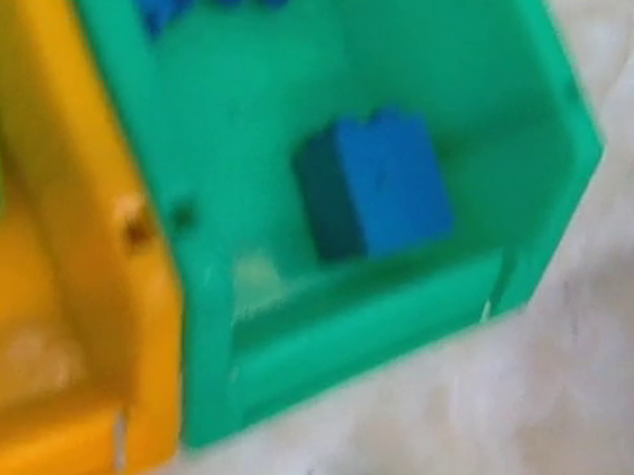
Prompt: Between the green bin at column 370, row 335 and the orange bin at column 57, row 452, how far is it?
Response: 8.9 cm

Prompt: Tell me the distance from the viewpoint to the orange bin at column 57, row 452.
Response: 17.3 cm

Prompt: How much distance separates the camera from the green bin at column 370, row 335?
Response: 21.7 cm

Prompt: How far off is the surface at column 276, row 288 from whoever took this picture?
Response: 24.7 cm

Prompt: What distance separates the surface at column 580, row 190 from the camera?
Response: 22.0 cm

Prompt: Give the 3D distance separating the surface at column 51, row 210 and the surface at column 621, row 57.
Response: 24.5 cm

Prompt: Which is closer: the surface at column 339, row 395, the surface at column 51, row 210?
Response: the surface at column 51, row 210

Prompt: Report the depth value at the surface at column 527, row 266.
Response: 23.8 cm

